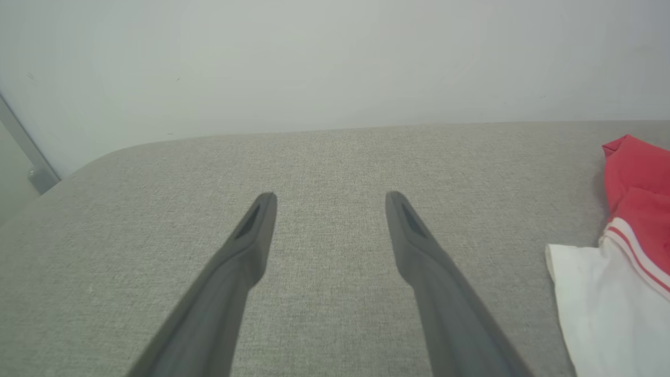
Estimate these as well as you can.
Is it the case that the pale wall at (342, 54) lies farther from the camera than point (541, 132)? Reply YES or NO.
YES
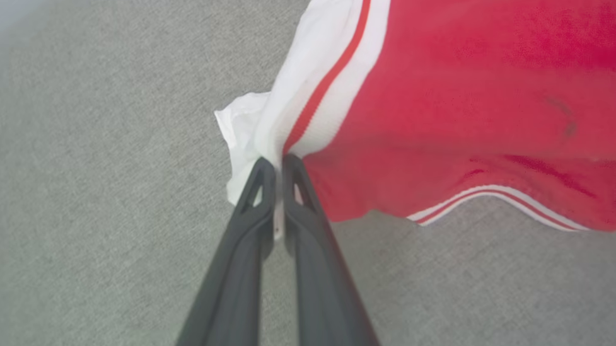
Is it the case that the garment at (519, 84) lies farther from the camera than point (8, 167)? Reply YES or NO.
NO
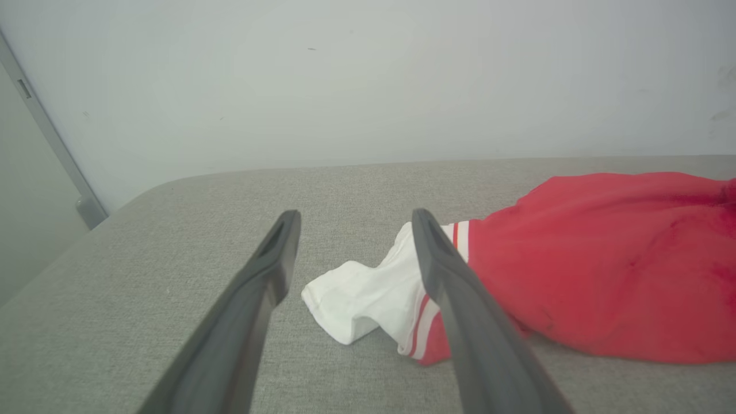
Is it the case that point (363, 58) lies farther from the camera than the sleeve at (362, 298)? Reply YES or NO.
YES
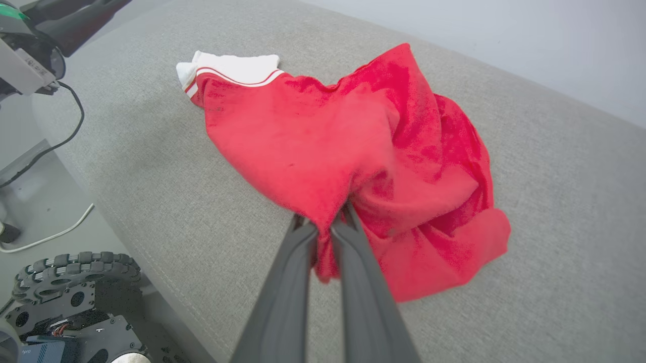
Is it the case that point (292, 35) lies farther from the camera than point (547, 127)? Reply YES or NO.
YES
